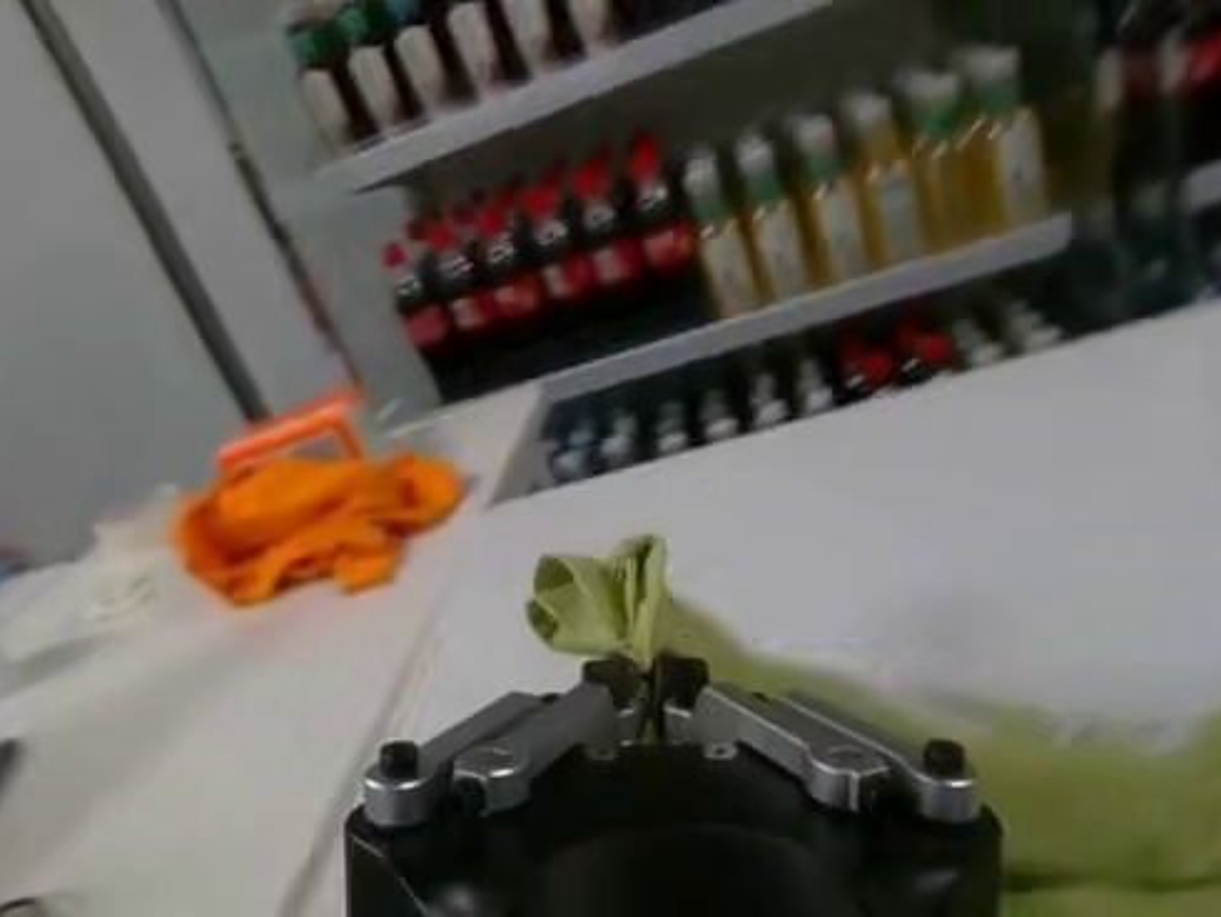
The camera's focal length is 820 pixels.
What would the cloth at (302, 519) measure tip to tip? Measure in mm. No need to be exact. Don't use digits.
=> Two hundred thirty-seven millimetres
